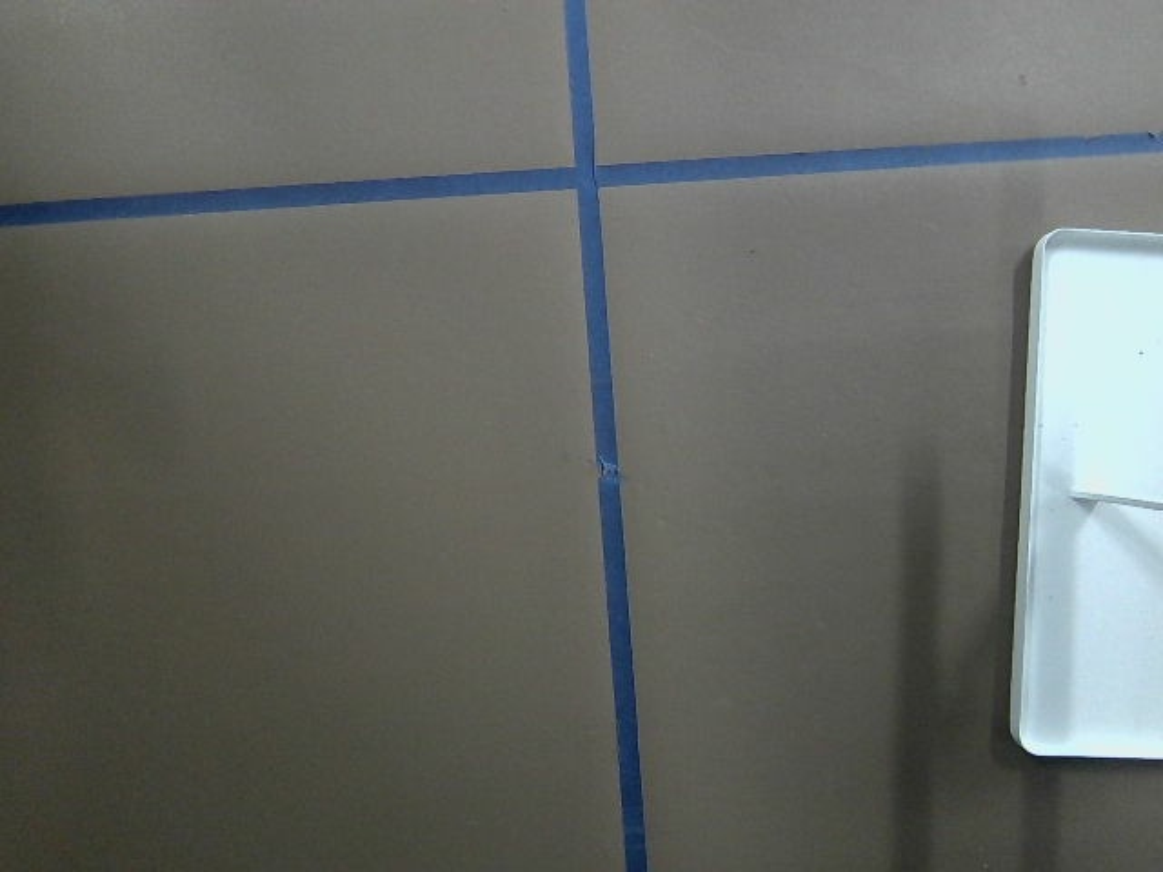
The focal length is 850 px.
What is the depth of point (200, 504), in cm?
38.1
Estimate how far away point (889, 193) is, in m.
0.390
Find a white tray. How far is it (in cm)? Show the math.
Location: (1087, 622)
Edges: (1086, 231), (1086, 754)
Span in the image = 754 - 231 = 523 px
True span ≈ 24.3 cm
Distance = focal length * true span / span in the image = 850 * 24.3 / 523 = 39.5 cm
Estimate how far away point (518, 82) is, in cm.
38.4
